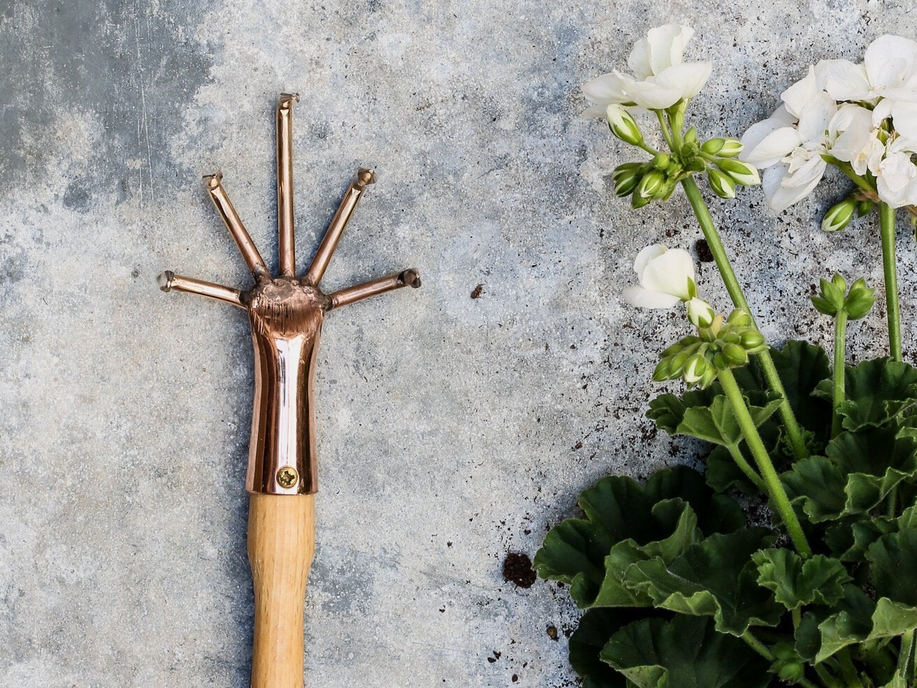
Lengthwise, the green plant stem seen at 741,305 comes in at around 9cm.
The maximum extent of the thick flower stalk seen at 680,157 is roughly 13cm.
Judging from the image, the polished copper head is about 13cm long.
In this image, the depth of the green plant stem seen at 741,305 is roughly 43cm.
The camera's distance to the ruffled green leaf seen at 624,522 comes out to 49cm.
